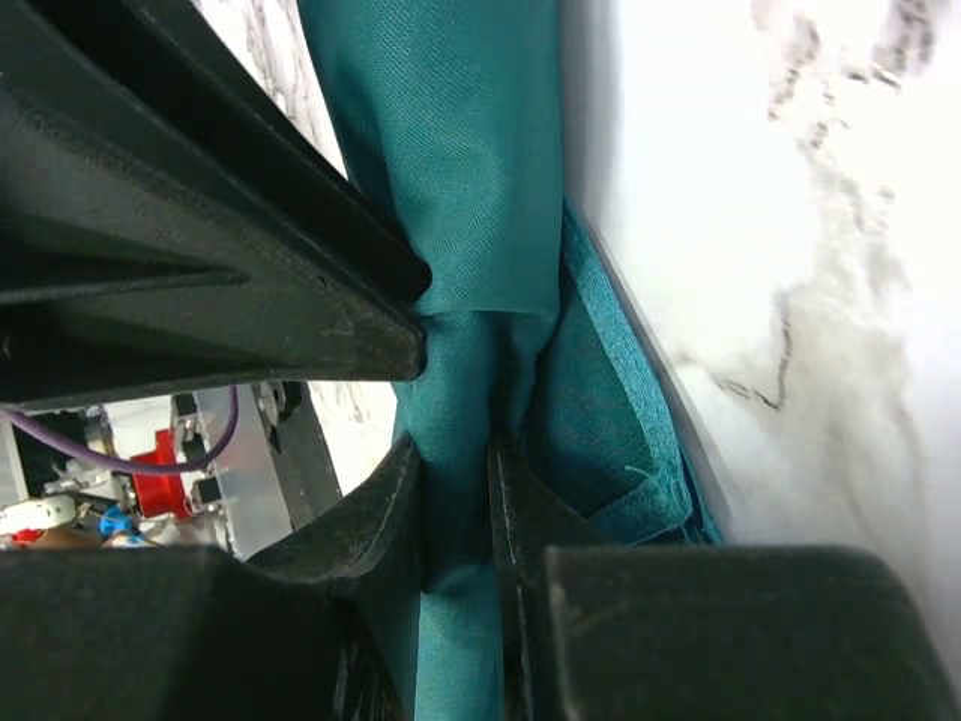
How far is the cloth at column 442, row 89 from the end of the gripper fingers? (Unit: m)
I estimate 0.082 metres.
